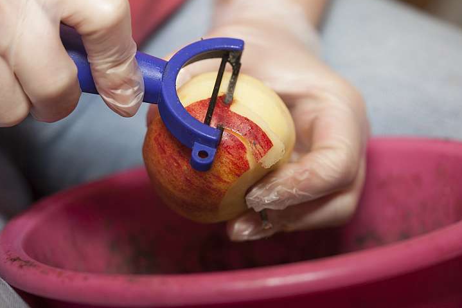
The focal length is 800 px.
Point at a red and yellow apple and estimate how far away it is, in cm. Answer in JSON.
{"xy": [234, 154], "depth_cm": 37.4}
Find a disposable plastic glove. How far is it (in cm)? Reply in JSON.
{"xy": [314, 119], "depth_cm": 43.8}
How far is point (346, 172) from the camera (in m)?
0.405
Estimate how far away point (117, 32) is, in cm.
35.0
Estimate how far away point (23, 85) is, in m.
0.358
